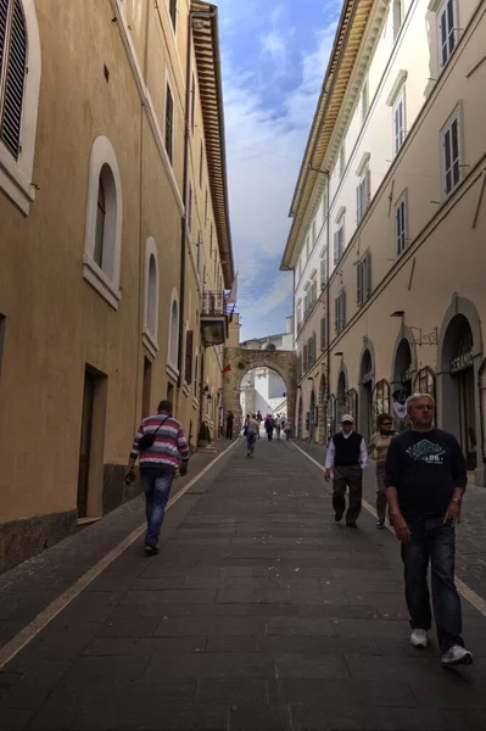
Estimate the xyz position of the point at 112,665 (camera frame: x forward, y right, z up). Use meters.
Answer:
(3.86, -0.76, -1.75)

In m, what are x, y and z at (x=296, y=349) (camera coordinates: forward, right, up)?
(46.97, 3.81, 1.17)

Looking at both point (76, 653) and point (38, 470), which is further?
point (38, 470)

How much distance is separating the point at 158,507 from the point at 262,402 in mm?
66032

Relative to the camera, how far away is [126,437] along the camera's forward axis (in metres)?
10.8

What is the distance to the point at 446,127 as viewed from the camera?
14.3 metres

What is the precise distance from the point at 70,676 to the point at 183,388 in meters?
15.2

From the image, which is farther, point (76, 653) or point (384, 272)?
point (384, 272)

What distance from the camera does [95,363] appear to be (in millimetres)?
8844

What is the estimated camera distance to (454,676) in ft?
12.3

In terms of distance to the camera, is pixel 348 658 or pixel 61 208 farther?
pixel 61 208

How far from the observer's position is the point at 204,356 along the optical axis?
2806 cm

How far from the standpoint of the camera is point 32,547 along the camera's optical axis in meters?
6.58

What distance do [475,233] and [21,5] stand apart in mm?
9037

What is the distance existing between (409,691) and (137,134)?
10116mm

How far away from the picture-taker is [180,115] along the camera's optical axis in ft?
57.5

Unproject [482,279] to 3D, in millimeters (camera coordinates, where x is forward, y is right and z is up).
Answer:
(12039, 4378, 1567)

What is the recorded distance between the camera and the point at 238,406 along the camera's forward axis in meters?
46.9

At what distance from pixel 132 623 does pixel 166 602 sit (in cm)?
54

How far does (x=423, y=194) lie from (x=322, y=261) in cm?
1712

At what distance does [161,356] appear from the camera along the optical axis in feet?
48.4

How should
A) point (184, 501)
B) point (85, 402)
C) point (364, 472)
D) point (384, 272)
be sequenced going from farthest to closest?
point (384, 272) > point (364, 472) > point (184, 501) > point (85, 402)

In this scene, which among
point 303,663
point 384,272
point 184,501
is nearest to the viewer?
point 303,663
